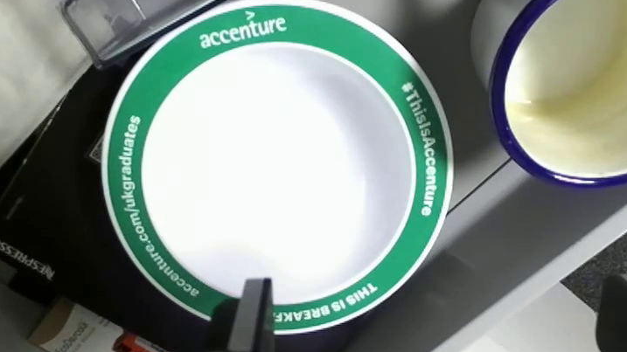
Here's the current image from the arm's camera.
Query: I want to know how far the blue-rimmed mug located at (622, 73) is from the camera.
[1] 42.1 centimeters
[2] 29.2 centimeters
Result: [2] 29.2 centimeters
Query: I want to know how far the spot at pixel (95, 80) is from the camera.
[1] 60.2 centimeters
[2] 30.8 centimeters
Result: [2] 30.8 centimeters
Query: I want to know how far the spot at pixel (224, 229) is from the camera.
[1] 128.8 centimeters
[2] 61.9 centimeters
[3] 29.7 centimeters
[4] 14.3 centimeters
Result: [3] 29.7 centimeters
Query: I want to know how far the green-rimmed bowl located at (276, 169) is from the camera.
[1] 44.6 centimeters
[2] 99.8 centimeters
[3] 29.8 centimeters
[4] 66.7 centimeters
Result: [3] 29.8 centimeters
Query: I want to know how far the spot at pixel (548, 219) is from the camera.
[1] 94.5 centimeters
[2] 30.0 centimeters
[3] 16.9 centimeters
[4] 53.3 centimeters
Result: [2] 30.0 centimeters
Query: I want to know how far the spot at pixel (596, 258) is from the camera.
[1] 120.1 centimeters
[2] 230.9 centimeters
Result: [1] 120.1 centimeters
